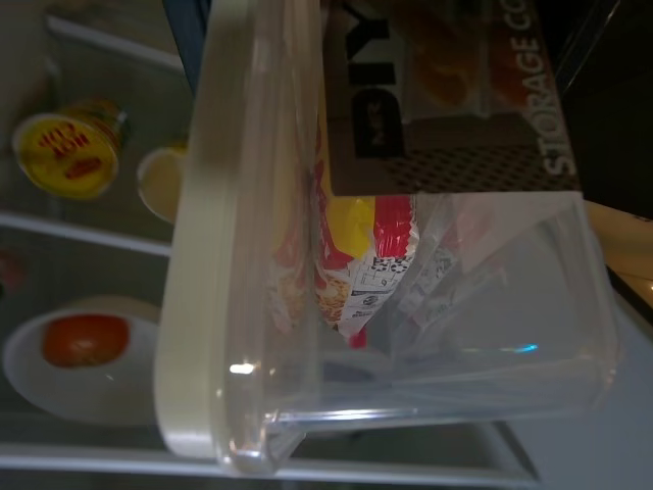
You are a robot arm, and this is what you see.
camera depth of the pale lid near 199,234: 55 millimeters
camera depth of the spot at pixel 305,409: 76 millimeters
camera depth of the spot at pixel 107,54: 421 millimeters
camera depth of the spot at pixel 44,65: 396 millimeters
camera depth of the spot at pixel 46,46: 395 millimeters
